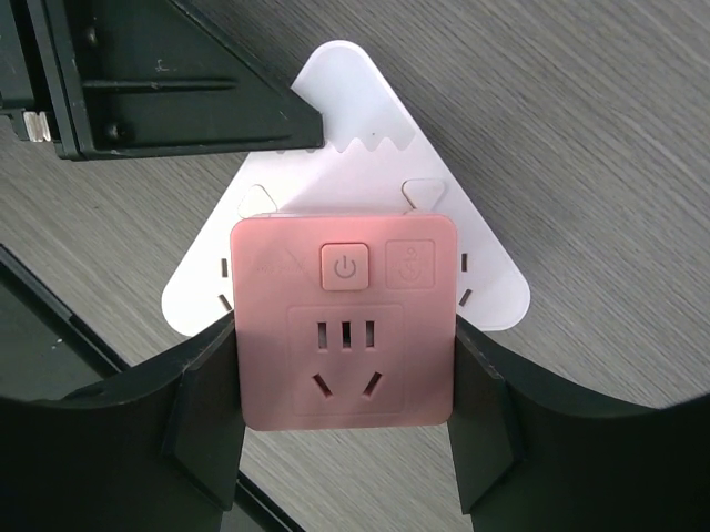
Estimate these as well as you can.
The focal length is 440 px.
Distance from camera: which is greater, the white triangular plastic socket plate at (355,100) or pixel (582,288)?
pixel (582,288)

quick q: pixel (621,133) farther from cam than the pink square plastic plug at (346,333)?
yes

How much distance separates the camera from pixel (331,462)?
roughly 9.9 in

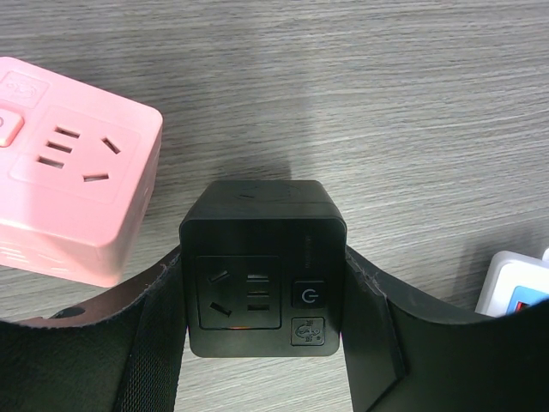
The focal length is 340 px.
Distance from camera: which is greater, pixel (103,86) or the pink cube adapter at (73,189)?
pixel (103,86)

quick q: pixel (219,95) farther from cam than the power button at (309,294)?
yes

How much distance separates the camera from pixel (92,236)?
roughly 4.1 in

